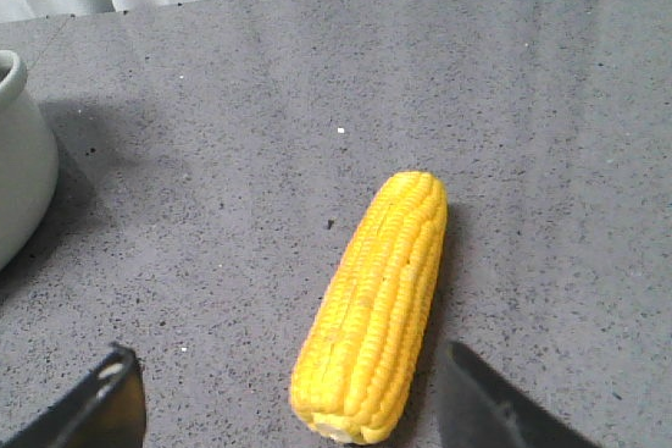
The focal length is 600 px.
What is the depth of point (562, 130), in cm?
39.5
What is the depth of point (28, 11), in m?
0.708
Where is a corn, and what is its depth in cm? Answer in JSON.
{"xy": [353, 371], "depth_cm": 25.3}
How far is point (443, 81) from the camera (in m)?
0.460
